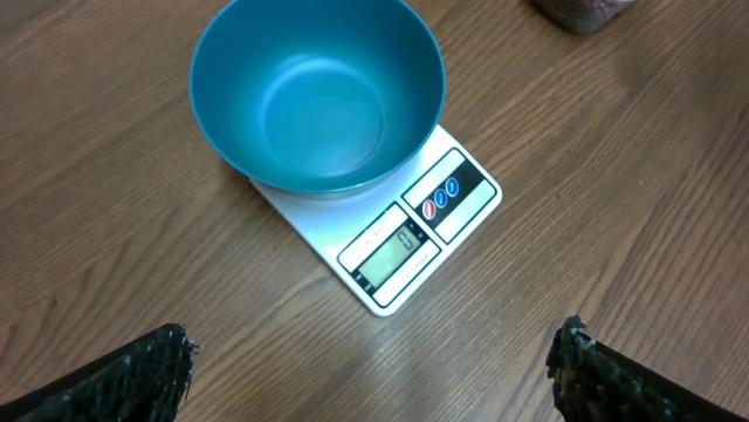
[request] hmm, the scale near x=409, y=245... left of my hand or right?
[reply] Right.
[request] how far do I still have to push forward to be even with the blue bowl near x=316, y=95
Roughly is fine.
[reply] 25 centimeters.
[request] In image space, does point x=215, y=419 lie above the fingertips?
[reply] No.
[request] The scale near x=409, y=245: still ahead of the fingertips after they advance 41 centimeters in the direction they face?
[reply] No.
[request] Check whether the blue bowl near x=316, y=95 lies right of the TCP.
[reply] No.
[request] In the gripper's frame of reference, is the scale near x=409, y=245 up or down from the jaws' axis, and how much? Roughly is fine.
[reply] 9 centimeters down.
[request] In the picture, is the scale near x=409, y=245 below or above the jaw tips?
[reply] Above.
